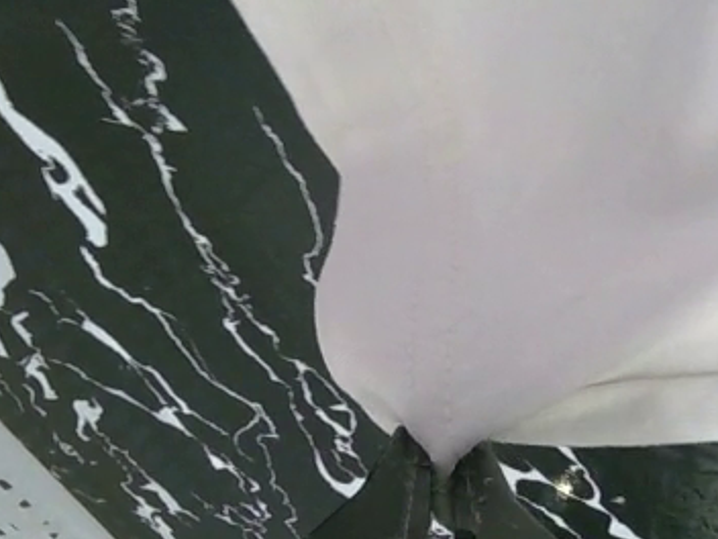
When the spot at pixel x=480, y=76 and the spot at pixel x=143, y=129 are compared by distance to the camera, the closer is the spot at pixel x=480, y=76.
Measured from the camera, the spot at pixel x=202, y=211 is 20.0 cm away.
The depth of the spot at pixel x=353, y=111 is 16.8 cm.
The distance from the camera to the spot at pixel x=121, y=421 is 26.2 cm.
